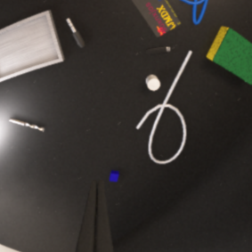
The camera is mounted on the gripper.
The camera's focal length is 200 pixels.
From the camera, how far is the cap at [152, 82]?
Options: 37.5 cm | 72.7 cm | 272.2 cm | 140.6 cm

37.5 cm

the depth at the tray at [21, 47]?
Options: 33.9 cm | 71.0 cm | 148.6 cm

33.9 cm

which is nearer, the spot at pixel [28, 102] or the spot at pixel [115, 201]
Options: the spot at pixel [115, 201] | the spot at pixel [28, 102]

the spot at pixel [28, 102]

